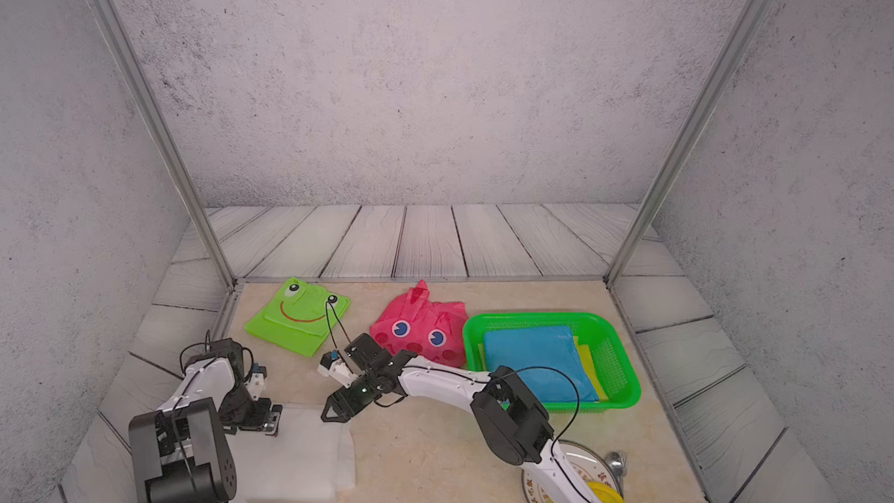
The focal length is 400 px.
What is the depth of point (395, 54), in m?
0.815
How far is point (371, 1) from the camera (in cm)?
74.7
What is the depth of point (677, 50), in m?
0.808
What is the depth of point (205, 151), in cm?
96.2
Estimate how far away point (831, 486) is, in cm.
64.3
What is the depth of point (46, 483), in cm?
62.6
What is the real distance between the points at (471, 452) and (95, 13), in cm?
111.8
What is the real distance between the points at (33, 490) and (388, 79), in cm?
95.1
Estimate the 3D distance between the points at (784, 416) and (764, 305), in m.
0.199
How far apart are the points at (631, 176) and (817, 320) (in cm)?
51.0
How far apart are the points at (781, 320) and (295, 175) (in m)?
1.046
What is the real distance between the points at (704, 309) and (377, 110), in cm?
85.2
